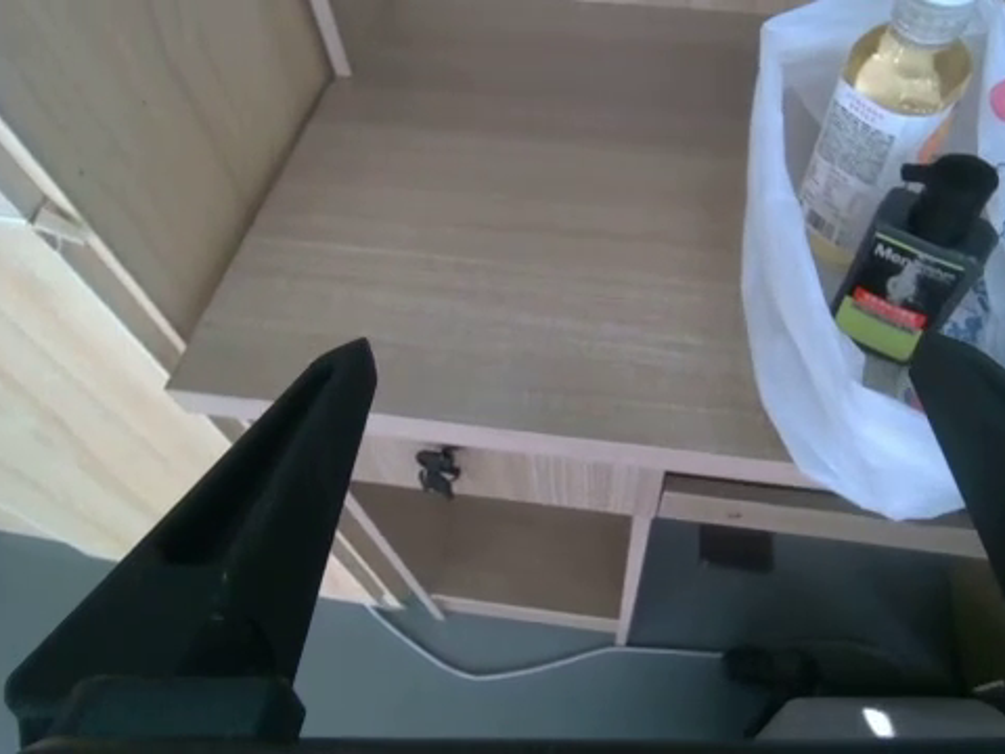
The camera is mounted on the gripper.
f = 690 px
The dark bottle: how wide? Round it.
6 cm.

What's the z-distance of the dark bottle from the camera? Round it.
36 cm.

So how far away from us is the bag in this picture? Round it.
32 cm.

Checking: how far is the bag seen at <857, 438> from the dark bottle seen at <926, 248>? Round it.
12 cm.

